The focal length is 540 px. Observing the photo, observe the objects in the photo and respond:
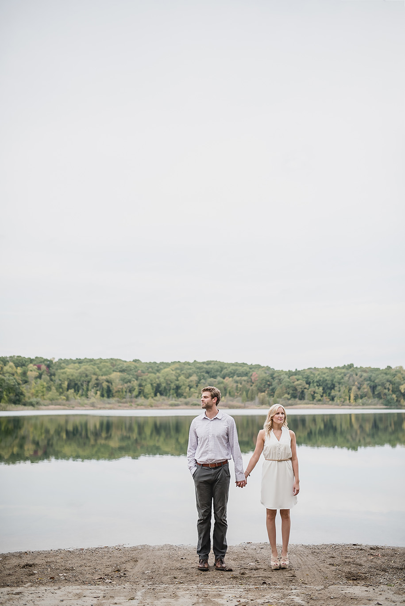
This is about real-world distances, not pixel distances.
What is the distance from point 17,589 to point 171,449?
1774 centimetres

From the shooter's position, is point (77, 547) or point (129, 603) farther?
point (77, 547)

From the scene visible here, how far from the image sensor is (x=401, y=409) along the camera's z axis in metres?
79.6

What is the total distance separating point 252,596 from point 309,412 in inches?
2510

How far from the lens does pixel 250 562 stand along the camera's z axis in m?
6.23

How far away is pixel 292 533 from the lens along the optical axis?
876 centimetres

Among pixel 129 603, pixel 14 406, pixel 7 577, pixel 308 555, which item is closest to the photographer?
pixel 129 603

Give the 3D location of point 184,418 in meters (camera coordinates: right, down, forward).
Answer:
(-1.69, 10.78, 50.16)

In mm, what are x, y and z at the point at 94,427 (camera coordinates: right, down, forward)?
(-7282, 8386, 36250)

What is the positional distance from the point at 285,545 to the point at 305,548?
144cm

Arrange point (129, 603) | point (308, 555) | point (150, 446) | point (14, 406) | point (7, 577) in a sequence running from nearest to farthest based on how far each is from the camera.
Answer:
point (129, 603), point (7, 577), point (308, 555), point (150, 446), point (14, 406)

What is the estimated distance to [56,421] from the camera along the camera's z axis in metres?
43.0

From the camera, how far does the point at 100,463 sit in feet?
59.9

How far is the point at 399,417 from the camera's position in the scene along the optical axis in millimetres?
53062

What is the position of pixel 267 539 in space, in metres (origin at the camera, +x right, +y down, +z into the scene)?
(0.98, 3.58, 8.12)

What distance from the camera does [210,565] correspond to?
6070mm

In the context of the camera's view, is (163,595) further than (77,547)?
No

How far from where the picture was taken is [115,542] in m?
8.02

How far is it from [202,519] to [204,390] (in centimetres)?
137

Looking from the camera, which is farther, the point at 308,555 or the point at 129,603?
the point at 308,555

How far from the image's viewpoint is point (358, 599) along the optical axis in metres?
4.66

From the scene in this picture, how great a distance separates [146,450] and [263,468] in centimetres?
1690

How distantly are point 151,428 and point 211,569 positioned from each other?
3050 cm
